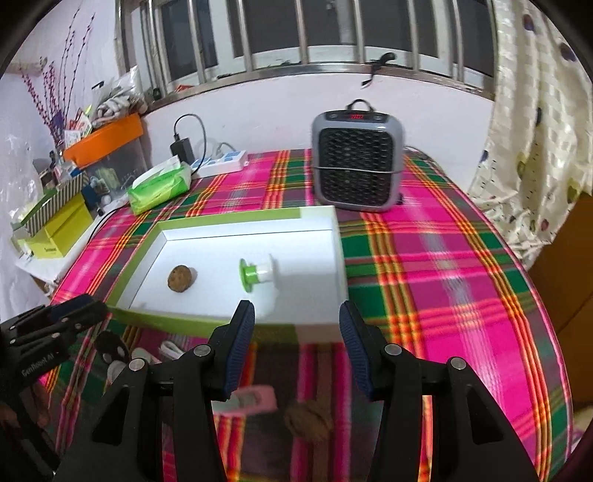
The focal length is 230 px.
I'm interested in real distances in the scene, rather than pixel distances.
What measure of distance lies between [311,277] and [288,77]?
487mm

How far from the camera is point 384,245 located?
0.248 m

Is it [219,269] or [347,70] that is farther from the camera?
[347,70]

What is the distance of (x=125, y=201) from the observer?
466 mm

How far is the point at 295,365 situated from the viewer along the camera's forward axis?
16.2 centimetres

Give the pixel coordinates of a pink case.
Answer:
[250,402]

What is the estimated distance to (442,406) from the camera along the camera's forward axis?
0.051m

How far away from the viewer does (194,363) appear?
0.067m

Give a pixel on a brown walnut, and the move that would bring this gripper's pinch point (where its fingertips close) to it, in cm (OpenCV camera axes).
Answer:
[179,278], offset (-11.9, -0.6, 8.2)

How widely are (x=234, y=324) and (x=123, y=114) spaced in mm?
663

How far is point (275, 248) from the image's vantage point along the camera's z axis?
0.261 meters

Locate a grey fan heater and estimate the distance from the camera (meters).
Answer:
(357,163), 0.252 meters

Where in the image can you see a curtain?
(537, 129)

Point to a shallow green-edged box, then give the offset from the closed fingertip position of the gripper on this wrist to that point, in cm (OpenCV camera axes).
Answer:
(148, 244), offset (-19.4, -4.2, 12.6)

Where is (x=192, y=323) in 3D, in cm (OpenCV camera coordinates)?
(-8.2, 6.0, 16.2)

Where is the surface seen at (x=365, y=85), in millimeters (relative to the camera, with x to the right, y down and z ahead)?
(167, -387, 421)

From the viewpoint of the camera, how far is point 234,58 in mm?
451

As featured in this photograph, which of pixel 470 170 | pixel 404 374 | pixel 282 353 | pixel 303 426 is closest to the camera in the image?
pixel 404 374

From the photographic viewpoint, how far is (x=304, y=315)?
0.194m

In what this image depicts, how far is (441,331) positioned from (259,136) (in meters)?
0.577

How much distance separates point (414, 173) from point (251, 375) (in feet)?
1.434

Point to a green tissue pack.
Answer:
(161, 187)

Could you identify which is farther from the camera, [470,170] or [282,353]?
[470,170]
